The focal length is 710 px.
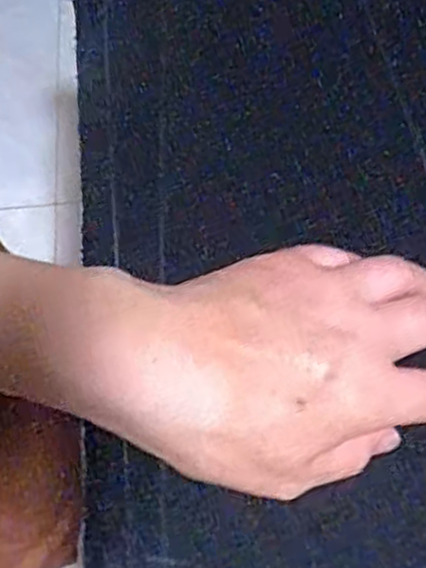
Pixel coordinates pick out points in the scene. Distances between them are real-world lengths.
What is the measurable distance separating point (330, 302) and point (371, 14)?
0.337 m

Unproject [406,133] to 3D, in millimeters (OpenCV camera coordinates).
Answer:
(159, -126, 597)

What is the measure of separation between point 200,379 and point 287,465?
0.157 feet

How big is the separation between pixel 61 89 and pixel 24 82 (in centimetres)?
8.6

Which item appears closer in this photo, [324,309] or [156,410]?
[156,410]

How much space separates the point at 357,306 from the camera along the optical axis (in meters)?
0.309

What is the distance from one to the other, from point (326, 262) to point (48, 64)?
2.904 ft

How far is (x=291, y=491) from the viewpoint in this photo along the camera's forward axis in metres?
0.292

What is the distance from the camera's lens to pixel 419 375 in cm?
31.9

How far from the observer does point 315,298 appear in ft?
0.991

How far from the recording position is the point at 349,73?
0.570m

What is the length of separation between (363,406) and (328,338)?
28 millimetres

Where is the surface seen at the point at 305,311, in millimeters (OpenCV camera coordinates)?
(36, 10, 297)

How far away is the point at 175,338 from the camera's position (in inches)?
10.38

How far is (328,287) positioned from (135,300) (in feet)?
0.291

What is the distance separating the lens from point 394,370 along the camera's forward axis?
0.310 metres

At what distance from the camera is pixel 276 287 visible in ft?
0.978

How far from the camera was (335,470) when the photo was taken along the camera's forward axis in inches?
11.90

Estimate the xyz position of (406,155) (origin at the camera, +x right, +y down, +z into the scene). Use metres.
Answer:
(0.160, -0.109, 0.606)
